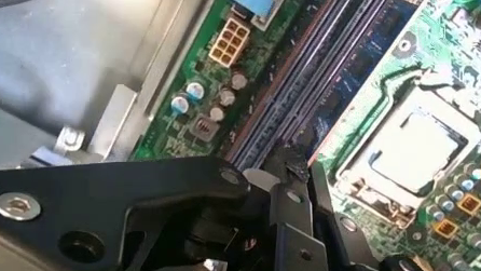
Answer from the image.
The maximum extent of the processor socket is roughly 2.6 inches.
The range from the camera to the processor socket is 8.3 inches.
